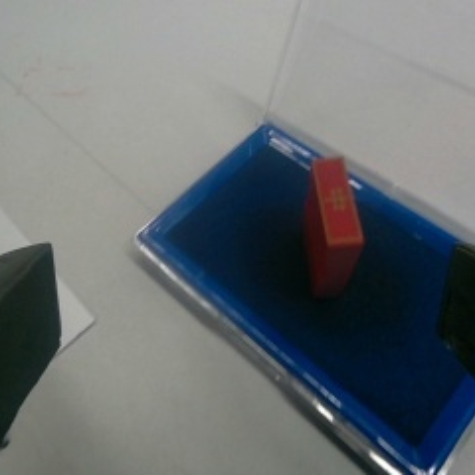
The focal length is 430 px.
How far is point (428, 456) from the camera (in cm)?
13.1
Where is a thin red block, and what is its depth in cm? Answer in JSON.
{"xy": [333, 222], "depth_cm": 12.8}
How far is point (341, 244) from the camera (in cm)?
12.4
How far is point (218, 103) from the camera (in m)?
0.237
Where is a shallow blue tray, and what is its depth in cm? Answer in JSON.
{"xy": [353, 345], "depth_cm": 15.0}
